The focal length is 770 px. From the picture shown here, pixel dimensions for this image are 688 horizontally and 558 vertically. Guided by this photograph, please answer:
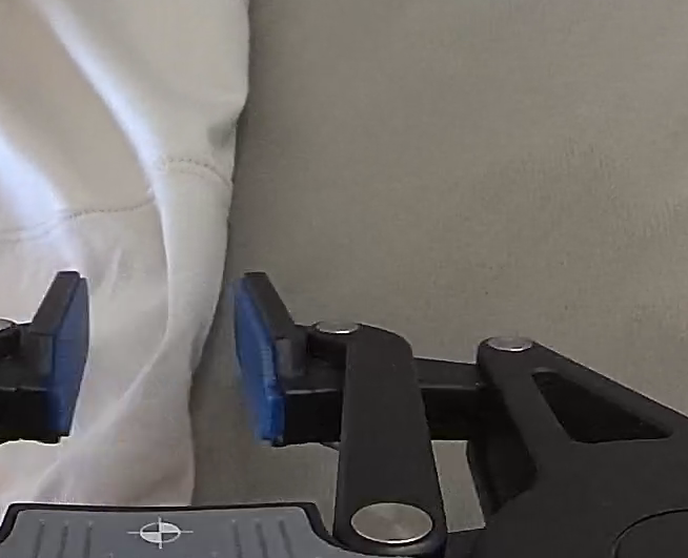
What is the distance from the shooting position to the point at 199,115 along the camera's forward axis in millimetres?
183

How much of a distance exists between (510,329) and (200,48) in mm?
105

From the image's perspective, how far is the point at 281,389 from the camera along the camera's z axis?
98 mm

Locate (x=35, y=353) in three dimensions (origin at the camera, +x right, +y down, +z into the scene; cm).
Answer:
(-3.8, 1.0, 9.5)

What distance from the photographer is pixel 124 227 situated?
0.18m

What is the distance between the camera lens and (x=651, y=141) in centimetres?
15.8

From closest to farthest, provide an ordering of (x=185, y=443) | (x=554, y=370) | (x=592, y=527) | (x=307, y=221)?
1. (x=592, y=527)
2. (x=554, y=370)
3. (x=185, y=443)
4. (x=307, y=221)

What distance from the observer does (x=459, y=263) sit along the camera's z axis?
16.9 cm

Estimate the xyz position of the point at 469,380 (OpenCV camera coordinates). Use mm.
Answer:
(16, 13, 96)

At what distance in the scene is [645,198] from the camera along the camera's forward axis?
0.503 ft

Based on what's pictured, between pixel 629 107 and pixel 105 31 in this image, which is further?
pixel 105 31

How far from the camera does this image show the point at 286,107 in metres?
0.20

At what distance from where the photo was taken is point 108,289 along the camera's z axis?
0.568ft

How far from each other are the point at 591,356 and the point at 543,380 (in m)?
0.06

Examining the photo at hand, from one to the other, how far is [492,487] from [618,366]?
0.07 m

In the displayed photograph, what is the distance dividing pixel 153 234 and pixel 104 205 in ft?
0.06

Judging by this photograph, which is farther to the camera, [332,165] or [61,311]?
[332,165]

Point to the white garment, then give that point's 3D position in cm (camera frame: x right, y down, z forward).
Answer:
(47, 107), at (-8.1, -4.6, 20.2)
